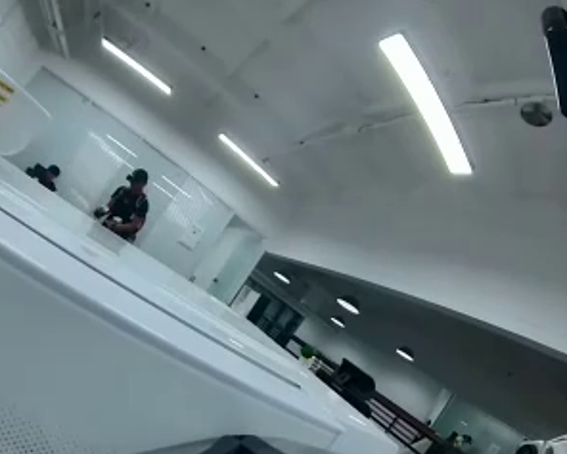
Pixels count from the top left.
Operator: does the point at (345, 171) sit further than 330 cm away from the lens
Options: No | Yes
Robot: Yes
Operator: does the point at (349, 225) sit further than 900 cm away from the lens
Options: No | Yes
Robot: No
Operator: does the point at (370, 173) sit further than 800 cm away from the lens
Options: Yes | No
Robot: No
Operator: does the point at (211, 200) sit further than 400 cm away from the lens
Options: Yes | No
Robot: Yes
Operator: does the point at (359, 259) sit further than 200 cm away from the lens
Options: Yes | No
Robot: Yes
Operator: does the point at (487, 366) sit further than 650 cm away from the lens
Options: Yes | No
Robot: No
